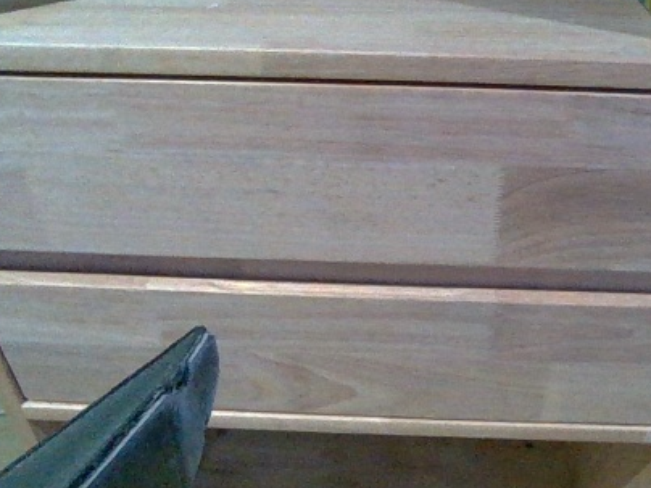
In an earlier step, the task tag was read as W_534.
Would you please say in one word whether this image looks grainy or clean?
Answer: Grainy
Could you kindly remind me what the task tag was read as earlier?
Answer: It was W_534.
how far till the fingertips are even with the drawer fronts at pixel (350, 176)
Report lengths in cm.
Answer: roughly 30.2 cm
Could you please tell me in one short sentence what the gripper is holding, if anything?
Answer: The gripper does not appear to be holding anything.
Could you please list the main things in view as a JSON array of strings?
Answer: ["wooden drawer unit", "dark gripper finger"]
